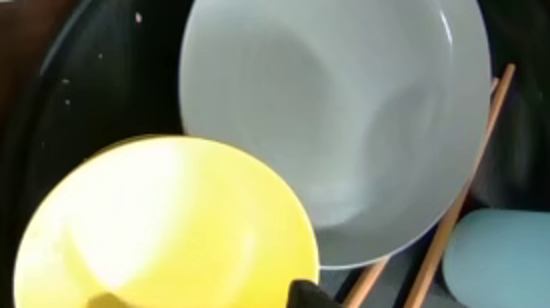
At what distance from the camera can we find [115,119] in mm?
295

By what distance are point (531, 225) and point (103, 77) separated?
0.229m

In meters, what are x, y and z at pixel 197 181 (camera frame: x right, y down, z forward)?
(-0.035, 0.012, 0.287)

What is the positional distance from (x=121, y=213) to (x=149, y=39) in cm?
8.2

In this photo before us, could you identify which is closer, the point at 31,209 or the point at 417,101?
the point at 31,209

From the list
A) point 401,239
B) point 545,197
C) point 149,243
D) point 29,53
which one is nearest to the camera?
point 29,53

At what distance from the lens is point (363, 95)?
1.198 ft

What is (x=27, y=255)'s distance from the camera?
240mm

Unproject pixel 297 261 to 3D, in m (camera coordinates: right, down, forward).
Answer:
(0.007, 0.044, 0.284)

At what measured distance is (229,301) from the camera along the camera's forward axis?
307mm

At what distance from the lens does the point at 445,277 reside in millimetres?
406

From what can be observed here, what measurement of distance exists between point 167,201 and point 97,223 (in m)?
0.033

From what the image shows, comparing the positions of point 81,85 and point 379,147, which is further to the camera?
point 379,147

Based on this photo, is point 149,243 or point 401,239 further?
point 401,239

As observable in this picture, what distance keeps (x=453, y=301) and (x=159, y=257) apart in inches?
7.65

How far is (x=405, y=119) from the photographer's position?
382 mm

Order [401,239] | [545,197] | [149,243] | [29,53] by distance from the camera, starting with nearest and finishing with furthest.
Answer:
[29,53] → [149,243] → [401,239] → [545,197]

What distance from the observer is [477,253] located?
38.2 centimetres

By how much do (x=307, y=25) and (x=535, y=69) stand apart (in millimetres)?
162

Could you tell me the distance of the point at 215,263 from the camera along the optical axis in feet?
1.001

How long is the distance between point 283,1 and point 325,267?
0.135 metres

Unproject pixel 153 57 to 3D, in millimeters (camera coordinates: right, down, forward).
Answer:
(-58, -46, 301)

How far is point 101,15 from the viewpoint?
285 millimetres
